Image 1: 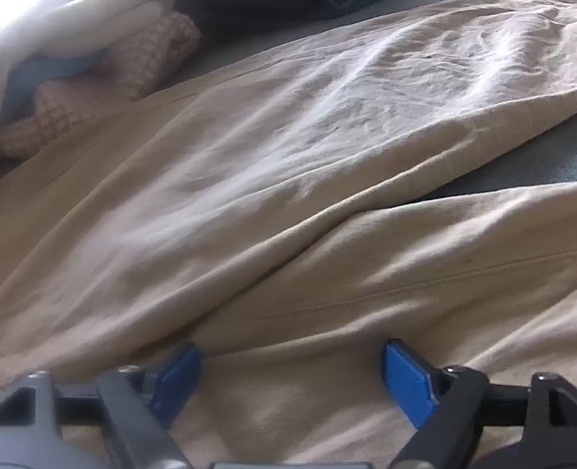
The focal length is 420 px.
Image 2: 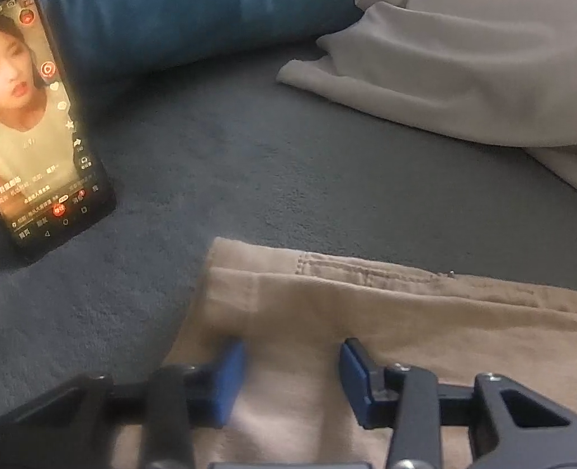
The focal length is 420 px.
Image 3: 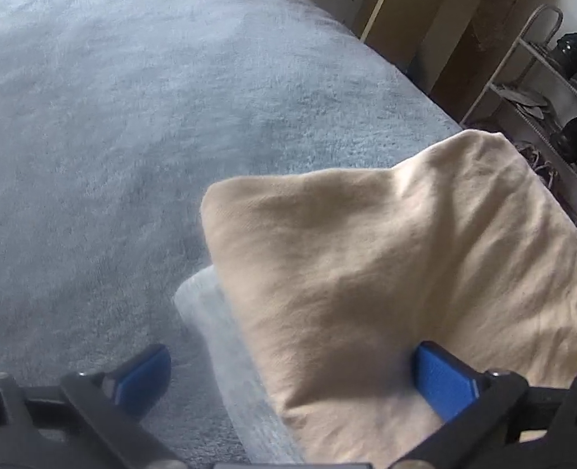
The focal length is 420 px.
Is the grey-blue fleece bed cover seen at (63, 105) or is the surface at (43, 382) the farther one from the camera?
The grey-blue fleece bed cover seen at (63, 105).
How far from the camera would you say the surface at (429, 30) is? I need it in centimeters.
116.4 cm.
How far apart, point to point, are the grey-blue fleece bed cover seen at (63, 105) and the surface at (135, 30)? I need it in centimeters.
12.9 cm.
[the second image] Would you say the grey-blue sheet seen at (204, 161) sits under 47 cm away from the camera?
Yes.
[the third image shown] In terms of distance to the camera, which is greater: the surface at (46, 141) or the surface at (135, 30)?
The surface at (135, 30).
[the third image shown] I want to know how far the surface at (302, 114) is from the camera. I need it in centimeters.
31.7 cm.
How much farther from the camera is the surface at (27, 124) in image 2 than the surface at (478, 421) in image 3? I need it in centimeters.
12.3 cm.
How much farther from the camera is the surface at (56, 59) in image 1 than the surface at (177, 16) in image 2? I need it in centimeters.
5.2 cm.
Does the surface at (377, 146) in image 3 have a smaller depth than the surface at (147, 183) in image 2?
No.
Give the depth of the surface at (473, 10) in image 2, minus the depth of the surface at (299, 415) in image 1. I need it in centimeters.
13.7 cm.
